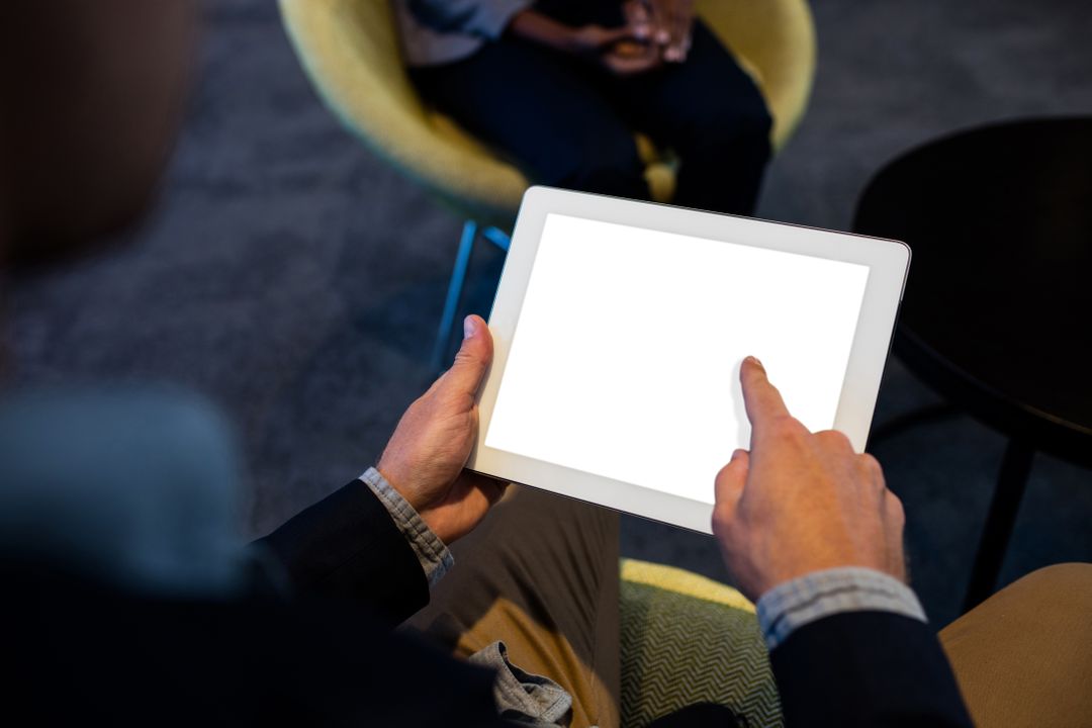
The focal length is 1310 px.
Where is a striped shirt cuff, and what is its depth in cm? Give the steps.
Pixel: (832, 600)
Endpoints: (758, 610), (909, 588)
Span in pixels = √((909 - 758)² + (610 - 588)²) = 153 px
Physical span ≈ 7.7 cm
Depth = focal length × physical span / span in pixels = 1310 × 7.7 / 153 = 65.9 cm
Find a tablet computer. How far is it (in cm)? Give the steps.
Pixel: (670, 344)
Endpoints: (480, 389), (900, 291)
Span in pixels = √((900 - 480)² + (389 - 291)²) = 431 px
Physical span ≈ 28.3 cm
Depth = focal length × physical span / span in pixels = 1310 × 28.3 / 431 = 86.0 cm
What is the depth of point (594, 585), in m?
0.89
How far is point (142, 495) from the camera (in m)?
0.51
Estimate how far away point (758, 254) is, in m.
0.86
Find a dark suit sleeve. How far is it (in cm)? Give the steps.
Pixel: (351, 554)
Endpoints: (287, 522), (427, 594)
Span in pixels = √((427 - 287)² + (594 - 522)²) = 157 px
Physical span ≈ 9.7 cm
Depth = focal length × physical span / span in pixels = 1310 × 9.7 / 157 = 80.9 cm
